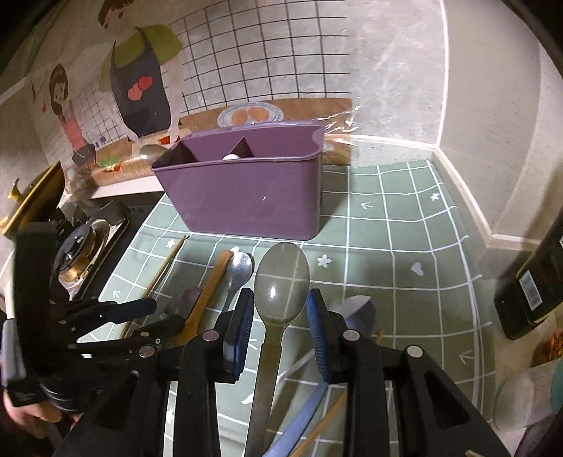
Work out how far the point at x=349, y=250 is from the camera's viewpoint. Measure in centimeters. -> About 22.4 centimeters.
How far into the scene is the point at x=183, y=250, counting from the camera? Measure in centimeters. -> About 25.7 centimeters.
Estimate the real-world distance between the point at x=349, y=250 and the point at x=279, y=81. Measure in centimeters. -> About 26.1 centimeters.
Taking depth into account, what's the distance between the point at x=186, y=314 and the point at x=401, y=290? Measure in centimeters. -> About 21.2 centimeters.
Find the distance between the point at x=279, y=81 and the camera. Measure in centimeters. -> About 26.1 centimeters.
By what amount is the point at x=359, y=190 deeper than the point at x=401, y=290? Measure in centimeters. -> About 10.8 centimeters.
